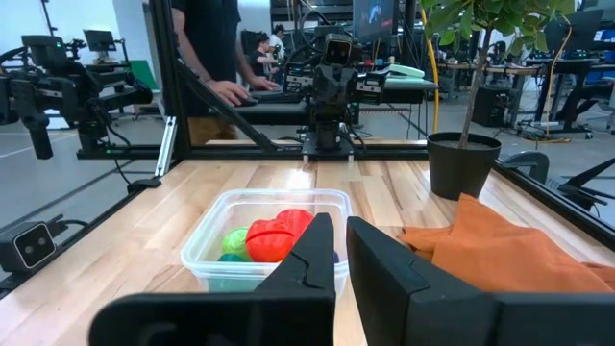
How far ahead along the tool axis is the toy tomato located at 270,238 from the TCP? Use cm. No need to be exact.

around 18 cm

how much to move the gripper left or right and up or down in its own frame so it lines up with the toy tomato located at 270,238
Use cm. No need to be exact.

left: 5 cm and down: 12 cm

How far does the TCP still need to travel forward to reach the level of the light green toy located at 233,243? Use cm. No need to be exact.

around 21 cm

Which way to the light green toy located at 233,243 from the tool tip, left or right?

left

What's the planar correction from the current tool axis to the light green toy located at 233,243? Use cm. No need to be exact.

left: 9 cm and down: 14 cm

